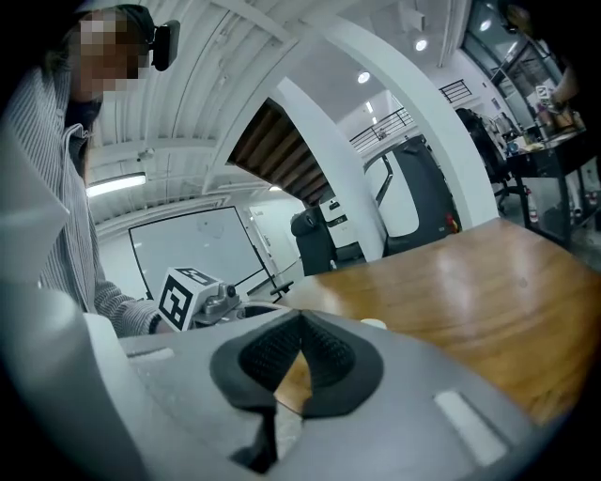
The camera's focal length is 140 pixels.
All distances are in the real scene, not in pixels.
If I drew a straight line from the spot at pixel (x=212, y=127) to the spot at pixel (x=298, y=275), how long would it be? A string stretched from the spot at pixel (x=212, y=127) to the spot at pixel (x=298, y=275) would measure 3.71 m.
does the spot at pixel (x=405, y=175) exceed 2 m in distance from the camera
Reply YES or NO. NO
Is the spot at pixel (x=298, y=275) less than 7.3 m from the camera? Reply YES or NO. YES
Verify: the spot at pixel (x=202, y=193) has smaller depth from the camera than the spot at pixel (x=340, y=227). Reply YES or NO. NO
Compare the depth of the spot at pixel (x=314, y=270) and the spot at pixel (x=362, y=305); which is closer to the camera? Checking the spot at pixel (x=314, y=270) against the spot at pixel (x=362, y=305), the one with less depth is the spot at pixel (x=362, y=305).
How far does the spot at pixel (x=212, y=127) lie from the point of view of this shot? The picture puts the spot at pixel (x=212, y=127) at a depth of 1.46 m.
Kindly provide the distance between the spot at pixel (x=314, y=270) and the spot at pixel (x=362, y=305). In the real scene, the spot at pixel (x=314, y=270) and the spot at pixel (x=362, y=305) are separated by 0.80 m, point to point.
